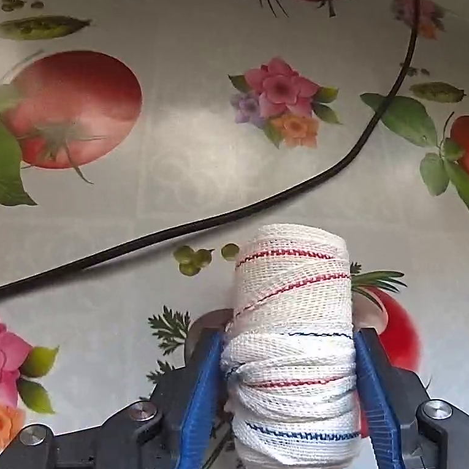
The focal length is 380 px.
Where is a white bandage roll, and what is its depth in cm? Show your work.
Location: (290, 298)
Edge pixels: (220, 361), (354, 351)
Span in pixels = sqrt((354 - 220)^2 + (361 - 351)^2) = 134 px
Actual span ≈ 3.9 cm
Distance from the camera = focal length * actual span / span in pixels = 380 * 3.9 / 134 = 11.1 cm
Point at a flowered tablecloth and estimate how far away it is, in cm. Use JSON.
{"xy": [177, 151], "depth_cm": 15.2}
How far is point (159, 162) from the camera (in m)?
0.148
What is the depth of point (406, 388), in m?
0.086
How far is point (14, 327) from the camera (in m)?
0.110
